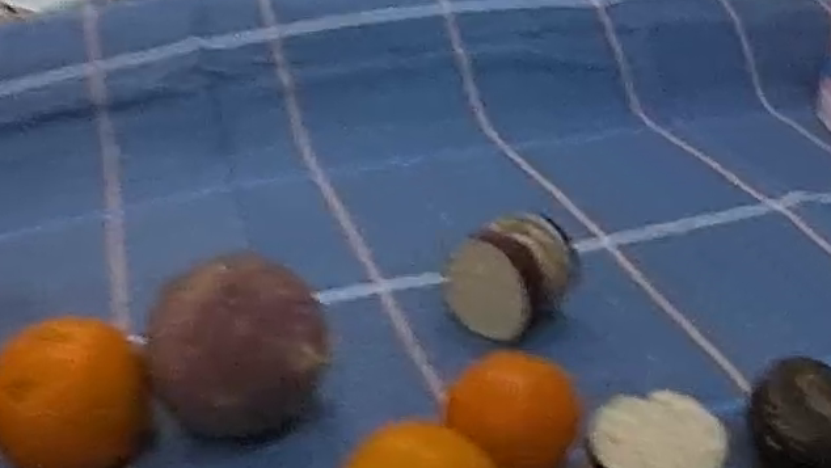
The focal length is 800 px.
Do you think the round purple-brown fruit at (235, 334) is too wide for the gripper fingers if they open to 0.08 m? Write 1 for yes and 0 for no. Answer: 0
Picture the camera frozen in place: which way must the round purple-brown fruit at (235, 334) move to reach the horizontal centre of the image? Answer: Right.
